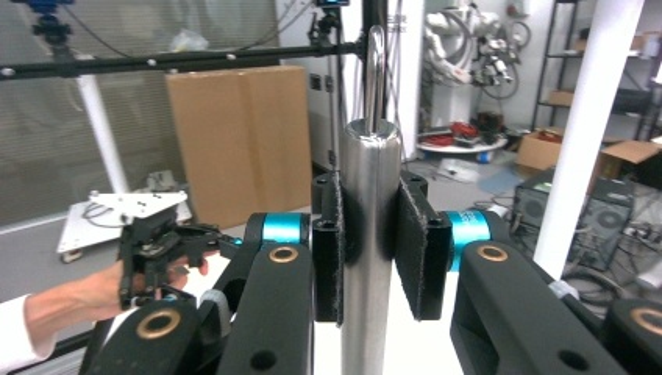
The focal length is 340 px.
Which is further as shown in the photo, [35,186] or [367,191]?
[35,186]

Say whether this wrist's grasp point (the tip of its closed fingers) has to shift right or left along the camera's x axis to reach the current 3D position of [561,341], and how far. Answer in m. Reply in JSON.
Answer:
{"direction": "right", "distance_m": 0.024}

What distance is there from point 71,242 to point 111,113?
3.096ft

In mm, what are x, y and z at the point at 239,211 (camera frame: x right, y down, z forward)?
(-574, 157, 2133)

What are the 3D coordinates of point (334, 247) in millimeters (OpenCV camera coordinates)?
(1, 14, 79)

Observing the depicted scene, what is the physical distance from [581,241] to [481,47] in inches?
76.54

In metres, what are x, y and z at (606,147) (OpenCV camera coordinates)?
(1.798, -0.255, 2.196)

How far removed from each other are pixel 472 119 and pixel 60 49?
317.7 centimetres

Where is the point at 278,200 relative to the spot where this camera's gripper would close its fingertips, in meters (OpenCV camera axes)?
(-0.351, 0.085, 2.110)

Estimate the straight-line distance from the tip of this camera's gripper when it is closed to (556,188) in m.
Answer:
0.179

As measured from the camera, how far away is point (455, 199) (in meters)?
2.306

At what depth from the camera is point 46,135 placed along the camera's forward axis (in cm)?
218.9

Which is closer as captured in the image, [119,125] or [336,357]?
[336,357]

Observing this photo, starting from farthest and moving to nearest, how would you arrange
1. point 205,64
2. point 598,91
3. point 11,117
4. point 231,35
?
1. point 231,35
2. point 11,117
3. point 205,64
4. point 598,91

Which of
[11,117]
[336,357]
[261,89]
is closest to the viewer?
[336,357]

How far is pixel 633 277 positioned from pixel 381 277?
195.5 cm

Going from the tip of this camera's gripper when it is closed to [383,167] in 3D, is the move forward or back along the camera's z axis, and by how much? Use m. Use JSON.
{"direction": "back", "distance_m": 0.024}

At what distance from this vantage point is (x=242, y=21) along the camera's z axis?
2629 millimetres

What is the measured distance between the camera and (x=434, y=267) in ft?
0.260

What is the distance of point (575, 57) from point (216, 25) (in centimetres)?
272.7

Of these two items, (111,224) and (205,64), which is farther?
(111,224)

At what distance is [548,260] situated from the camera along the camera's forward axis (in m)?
0.237

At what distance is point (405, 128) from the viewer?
101.95 inches

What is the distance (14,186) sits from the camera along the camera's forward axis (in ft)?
7.143

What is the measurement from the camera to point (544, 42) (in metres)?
2.814

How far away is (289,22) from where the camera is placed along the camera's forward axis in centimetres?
237.0

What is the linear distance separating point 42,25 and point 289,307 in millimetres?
1163
